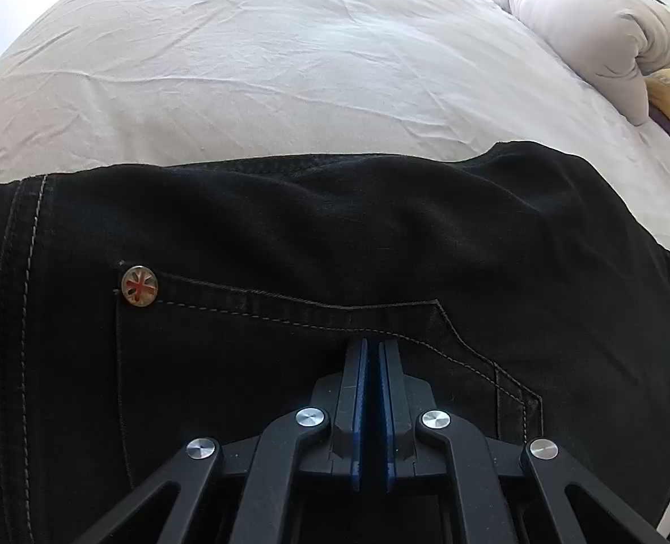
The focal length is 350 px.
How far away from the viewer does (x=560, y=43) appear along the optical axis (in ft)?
2.629

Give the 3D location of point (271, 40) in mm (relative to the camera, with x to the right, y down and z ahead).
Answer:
(-47, -154, 197)

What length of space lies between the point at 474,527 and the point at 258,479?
44mm

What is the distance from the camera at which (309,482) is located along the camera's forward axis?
0.236ft

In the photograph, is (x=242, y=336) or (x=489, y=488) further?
(x=242, y=336)

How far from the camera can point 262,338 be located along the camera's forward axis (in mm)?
120

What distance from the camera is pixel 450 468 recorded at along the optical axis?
65 mm

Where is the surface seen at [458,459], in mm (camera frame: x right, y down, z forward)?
(26, 42, 66)

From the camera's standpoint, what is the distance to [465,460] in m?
0.066

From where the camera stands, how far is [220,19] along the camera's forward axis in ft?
0.636

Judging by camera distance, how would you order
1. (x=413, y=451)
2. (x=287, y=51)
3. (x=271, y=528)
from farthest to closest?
(x=287, y=51) → (x=413, y=451) → (x=271, y=528)

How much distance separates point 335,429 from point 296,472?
0.016 m

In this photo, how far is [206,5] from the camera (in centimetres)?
20.3

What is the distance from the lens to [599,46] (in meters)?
0.664

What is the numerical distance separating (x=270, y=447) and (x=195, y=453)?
0.019 m

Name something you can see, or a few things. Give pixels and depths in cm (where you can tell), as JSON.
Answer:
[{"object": "metal rivet", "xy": [139, 286]}, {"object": "white bed", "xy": [266, 55]}, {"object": "rolled white duvet", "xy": [596, 21], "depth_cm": 66.3}]

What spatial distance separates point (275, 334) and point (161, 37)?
19.1 cm

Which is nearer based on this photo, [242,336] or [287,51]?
[242,336]
